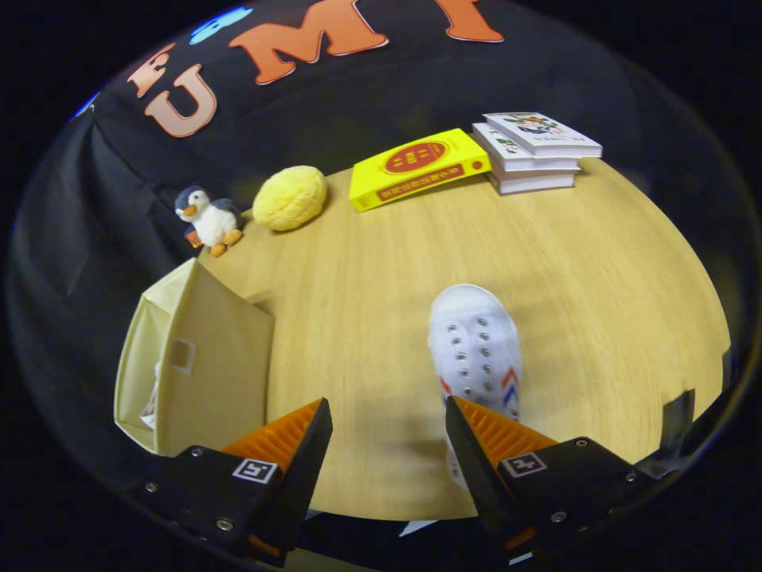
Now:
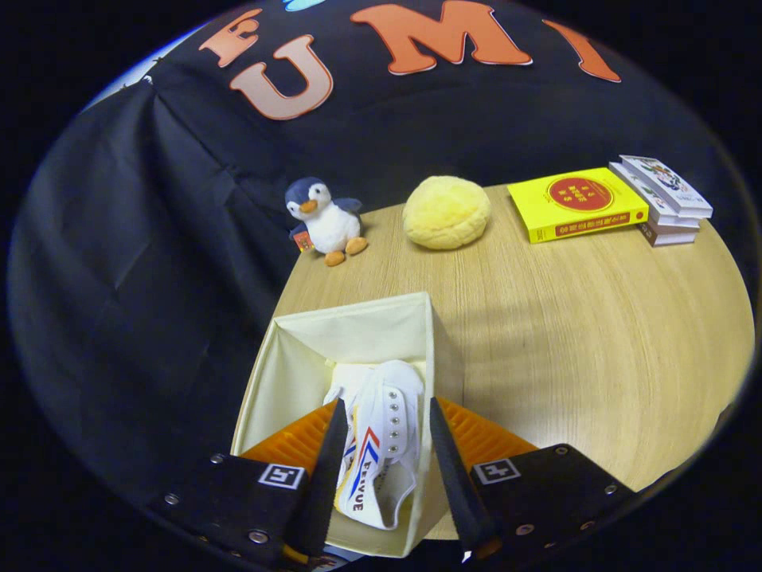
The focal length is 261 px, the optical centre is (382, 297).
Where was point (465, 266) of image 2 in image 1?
[300, 242]
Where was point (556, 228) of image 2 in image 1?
[378, 193]
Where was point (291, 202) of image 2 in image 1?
[177, 209]
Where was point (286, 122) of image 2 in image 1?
[187, 138]
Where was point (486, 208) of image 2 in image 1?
[316, 188]
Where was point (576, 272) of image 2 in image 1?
[394, 232]
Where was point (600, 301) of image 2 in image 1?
[413, 257]
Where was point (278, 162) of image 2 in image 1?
[187, 172]
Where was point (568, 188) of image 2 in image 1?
[405, 154]
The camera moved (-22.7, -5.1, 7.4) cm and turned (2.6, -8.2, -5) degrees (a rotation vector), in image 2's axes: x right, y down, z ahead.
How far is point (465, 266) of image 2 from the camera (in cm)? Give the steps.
Match in image 1: (300, 242)
Lens distortion: too large to triangulate
Depth by eye ~ 43.7 cm
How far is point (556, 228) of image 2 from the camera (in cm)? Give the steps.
Match in image 1: (378, 193)
Lens distortion: too large to triangulate
Depth by eye ~ 36.3 cm
